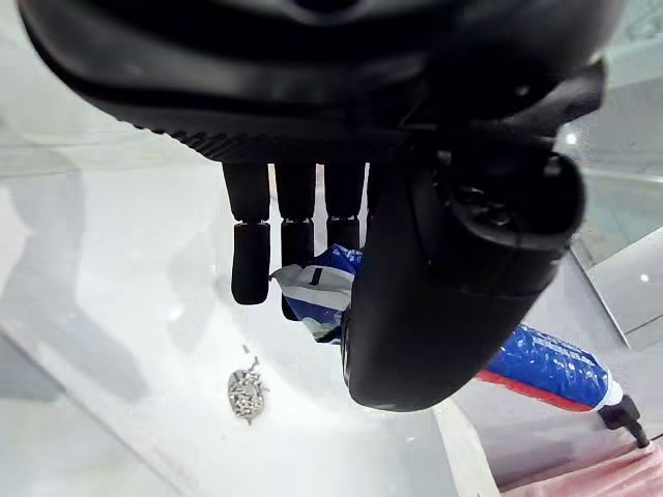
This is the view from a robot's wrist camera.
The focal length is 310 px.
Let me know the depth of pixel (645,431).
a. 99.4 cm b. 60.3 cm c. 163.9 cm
b
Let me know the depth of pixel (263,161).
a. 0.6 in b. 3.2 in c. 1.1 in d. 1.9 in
b
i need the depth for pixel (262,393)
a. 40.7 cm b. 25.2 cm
a
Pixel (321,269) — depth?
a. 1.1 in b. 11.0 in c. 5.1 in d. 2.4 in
c
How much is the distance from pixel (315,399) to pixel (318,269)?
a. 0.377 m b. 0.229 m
a
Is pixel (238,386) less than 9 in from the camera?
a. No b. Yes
a
